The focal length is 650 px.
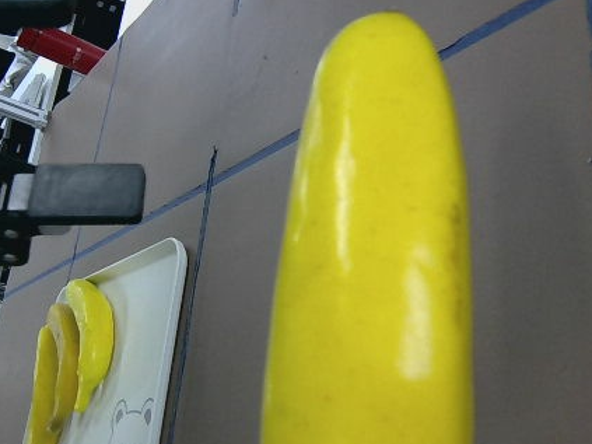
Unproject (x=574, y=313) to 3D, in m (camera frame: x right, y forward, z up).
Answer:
(0.126, 0.295, -0.041)

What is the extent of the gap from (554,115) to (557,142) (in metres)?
0.016

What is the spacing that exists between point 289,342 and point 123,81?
95.7cm

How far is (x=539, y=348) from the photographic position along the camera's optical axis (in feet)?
0.998

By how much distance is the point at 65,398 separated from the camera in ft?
2.421

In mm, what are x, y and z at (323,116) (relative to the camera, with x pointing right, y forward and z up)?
(6, 142, 23)

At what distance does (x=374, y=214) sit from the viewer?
126 mm

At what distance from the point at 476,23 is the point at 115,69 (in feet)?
2.620

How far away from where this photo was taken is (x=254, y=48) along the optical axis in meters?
0.656

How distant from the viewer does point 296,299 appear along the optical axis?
0.127 metres

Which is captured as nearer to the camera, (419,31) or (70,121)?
(419,31)

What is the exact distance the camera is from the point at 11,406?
98.3 centimetres

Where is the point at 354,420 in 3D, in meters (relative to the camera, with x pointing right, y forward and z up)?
(0.010, 0.113, -0.035)

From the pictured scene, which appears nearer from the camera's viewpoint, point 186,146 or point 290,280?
point 290,280

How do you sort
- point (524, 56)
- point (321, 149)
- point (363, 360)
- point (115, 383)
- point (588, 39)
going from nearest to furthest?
1. point (363, 360)
2. point (321, 149)
3. point (588, 39)
4. point (524, 56)
5. point (115, 383)

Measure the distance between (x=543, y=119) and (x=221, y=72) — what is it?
436 millimetres

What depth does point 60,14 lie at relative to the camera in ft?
0.814

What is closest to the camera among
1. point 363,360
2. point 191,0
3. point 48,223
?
point 363,360

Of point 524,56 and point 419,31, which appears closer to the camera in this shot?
point 419,31

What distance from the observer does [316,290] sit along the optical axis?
12.4 centimetres

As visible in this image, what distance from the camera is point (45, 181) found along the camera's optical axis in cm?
27.8

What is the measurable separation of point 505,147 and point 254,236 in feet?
0.819

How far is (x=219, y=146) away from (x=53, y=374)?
0.372 meters
